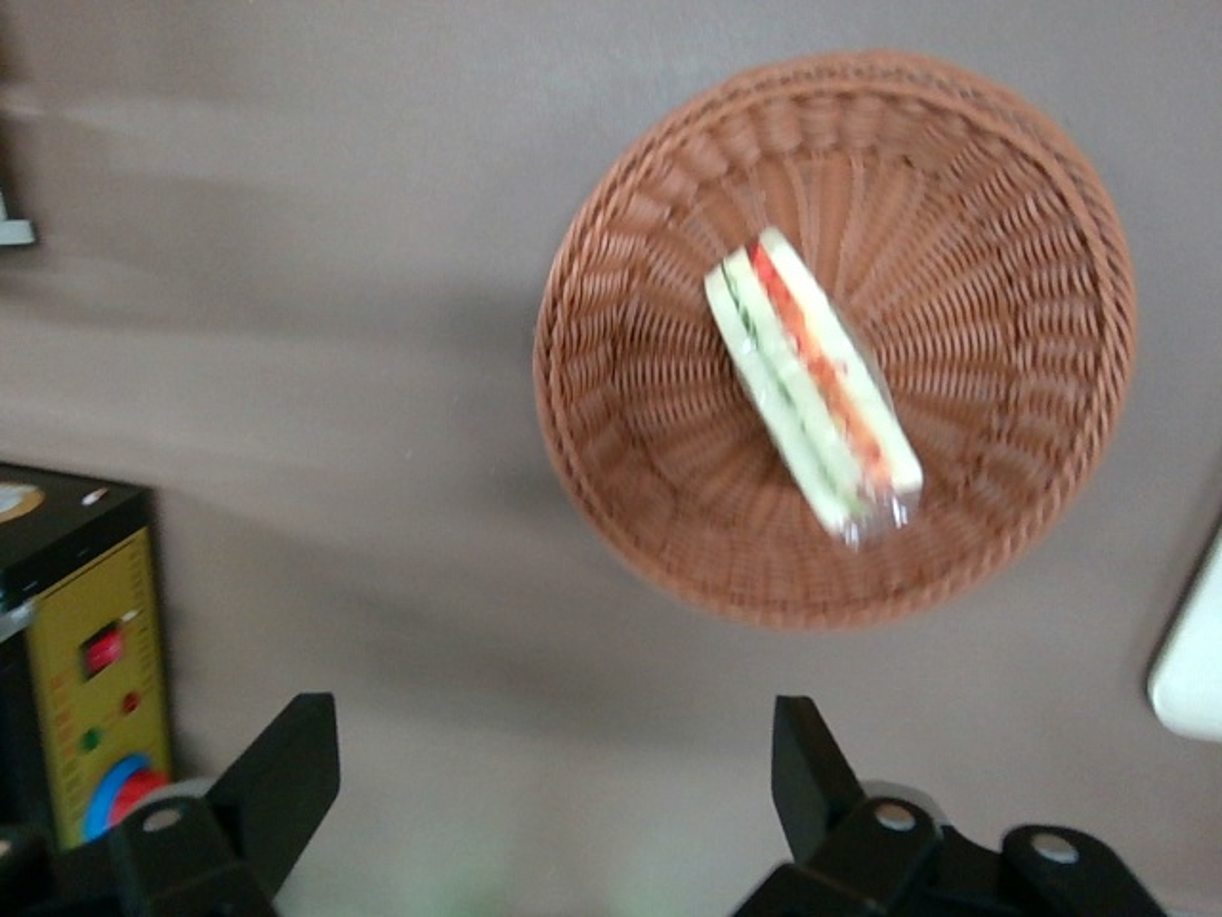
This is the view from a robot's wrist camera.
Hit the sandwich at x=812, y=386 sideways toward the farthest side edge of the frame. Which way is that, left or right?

left

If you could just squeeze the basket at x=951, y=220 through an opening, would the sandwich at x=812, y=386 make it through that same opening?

yes

